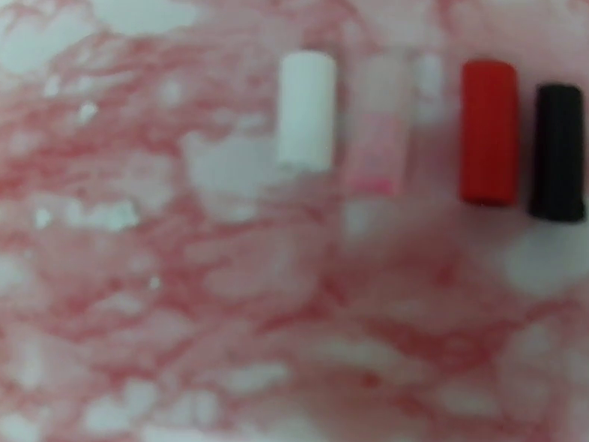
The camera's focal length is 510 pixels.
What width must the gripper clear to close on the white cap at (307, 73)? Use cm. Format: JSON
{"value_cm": 1.5}
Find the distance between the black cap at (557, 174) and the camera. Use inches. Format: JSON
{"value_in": 4.4}
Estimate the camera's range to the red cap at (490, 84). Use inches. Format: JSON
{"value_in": 4.4}
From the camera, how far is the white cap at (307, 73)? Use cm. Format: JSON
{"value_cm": 12.1}
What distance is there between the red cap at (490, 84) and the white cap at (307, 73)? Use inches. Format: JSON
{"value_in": 1.9}
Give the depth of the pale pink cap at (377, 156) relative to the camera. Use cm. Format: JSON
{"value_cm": 12.5}
